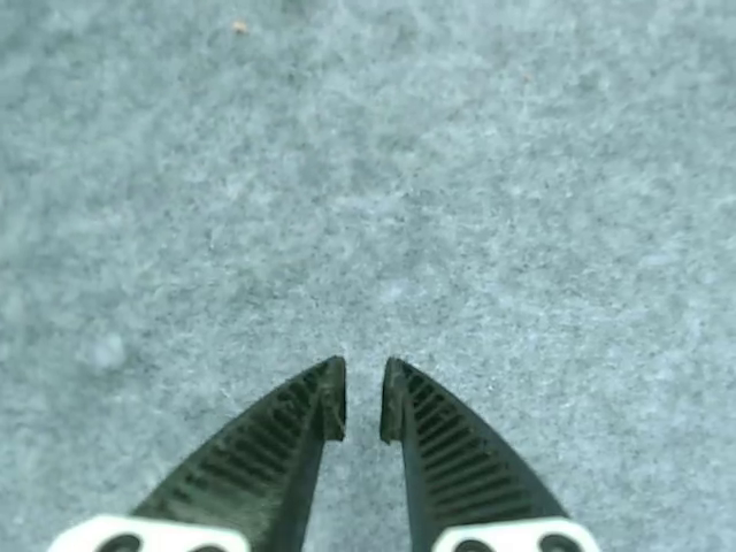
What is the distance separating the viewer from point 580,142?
0.14 m

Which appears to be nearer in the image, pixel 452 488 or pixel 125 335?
pixel 452 488

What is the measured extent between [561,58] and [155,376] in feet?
0.44

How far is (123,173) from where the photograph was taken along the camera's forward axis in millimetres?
132

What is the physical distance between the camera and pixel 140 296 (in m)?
0.13

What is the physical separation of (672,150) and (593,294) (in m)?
0.04

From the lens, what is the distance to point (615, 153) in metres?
0.14

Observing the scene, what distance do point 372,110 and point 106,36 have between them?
6.9 cm

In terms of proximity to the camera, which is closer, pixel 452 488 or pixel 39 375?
pixel 452 488

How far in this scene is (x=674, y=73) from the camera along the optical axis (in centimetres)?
13.6

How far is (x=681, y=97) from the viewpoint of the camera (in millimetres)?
137

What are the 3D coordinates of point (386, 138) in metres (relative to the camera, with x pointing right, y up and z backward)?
(0.001, 0.035, -0.133)

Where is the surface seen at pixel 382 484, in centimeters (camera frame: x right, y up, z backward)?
(0.0, -5.6, -13.9)

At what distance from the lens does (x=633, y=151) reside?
137 millimetres

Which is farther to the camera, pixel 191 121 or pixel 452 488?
pixel 191 121

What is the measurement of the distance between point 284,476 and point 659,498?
11.3cm

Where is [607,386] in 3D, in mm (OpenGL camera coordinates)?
(61, -30, -141)

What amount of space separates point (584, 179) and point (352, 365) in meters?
0.08

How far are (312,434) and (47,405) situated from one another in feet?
0.27

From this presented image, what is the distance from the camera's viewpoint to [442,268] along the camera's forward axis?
13.6cm

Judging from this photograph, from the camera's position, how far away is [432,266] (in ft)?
0.45
